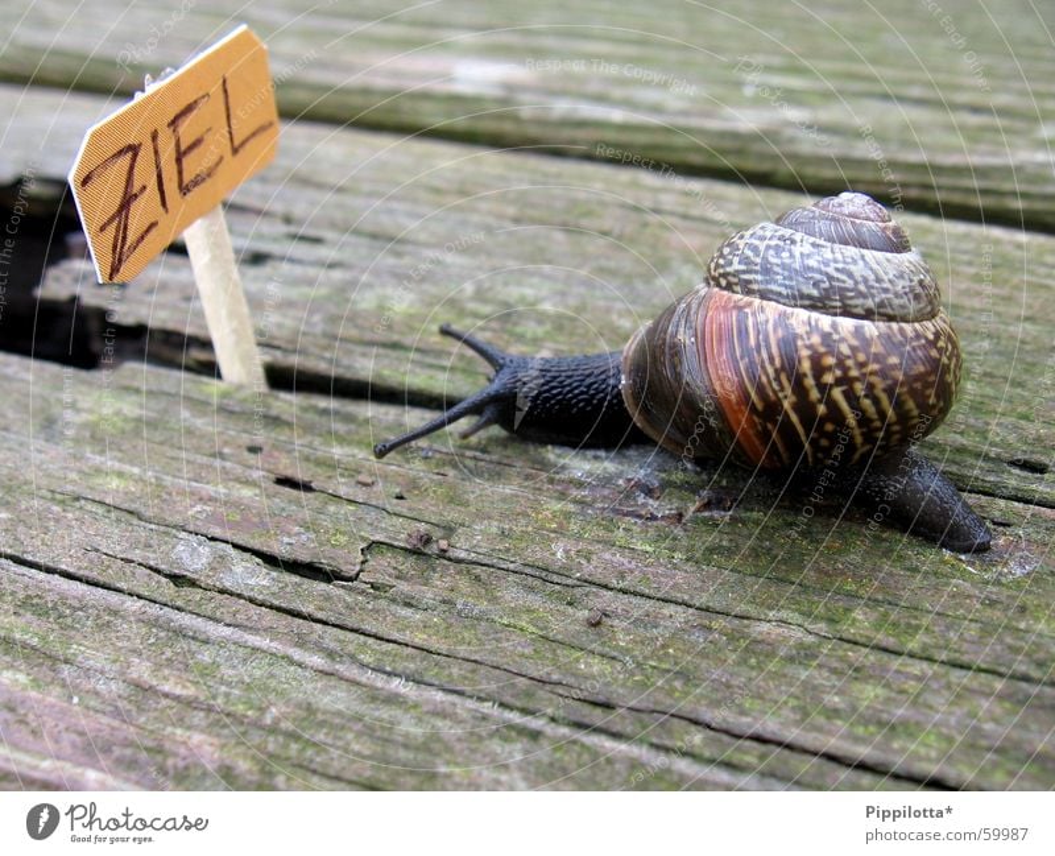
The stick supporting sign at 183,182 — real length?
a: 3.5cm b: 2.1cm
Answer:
b
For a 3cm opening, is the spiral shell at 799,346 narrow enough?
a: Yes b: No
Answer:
a
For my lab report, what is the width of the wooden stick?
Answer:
0.3cm
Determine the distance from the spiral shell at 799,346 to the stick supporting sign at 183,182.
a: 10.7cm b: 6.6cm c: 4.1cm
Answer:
c
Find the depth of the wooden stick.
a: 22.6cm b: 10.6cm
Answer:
b
